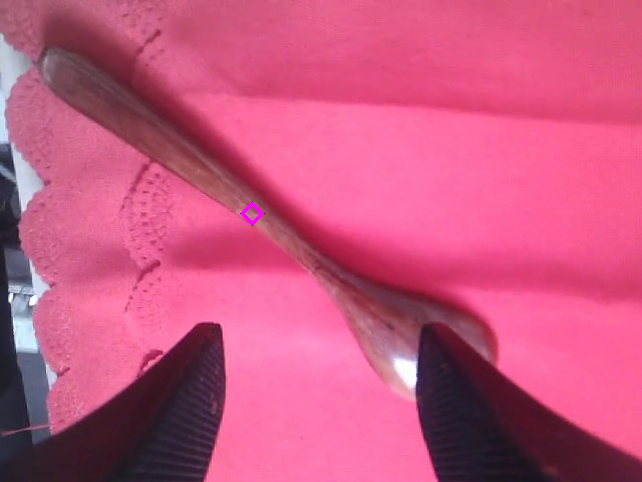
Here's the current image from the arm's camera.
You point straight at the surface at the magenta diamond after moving 2.3 centimeters to the left and 2.0 centimeters up.
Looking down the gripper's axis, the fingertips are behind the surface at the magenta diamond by 5.1 centimeters.
